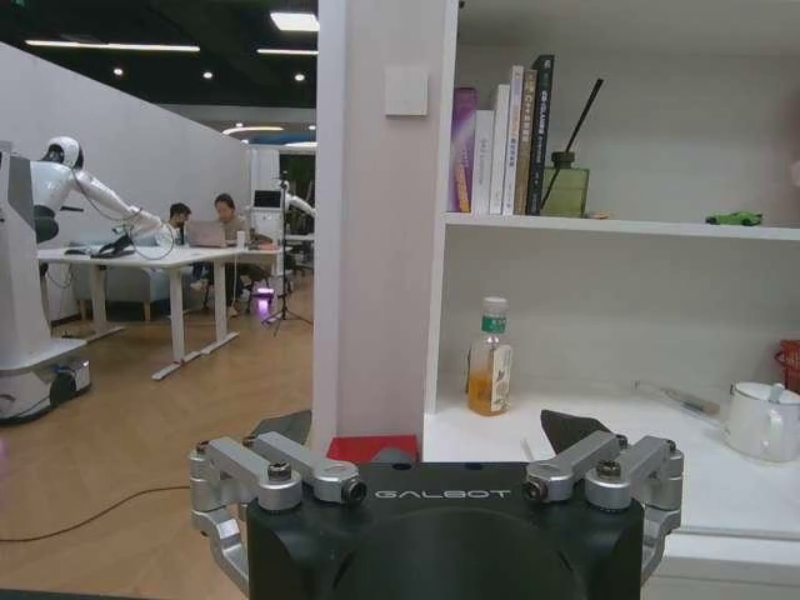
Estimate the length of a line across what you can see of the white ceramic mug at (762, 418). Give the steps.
True size ≈ 11.3 cm
Edges: (762, 384), (762, 458)
Size in the image = 458 - 384 = 74 px
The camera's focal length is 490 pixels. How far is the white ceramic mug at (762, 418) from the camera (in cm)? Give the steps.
Distance = focal length × true size / size in the image = 490 × 11.3 / 74 = 74.8 cm
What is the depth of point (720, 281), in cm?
102.6
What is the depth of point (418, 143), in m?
1.011
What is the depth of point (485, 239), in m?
1.033
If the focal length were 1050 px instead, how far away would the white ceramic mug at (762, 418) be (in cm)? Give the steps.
Distance = focal length × true size / size in the image = 1050 × 11.3 / 74 = 160.3 cm
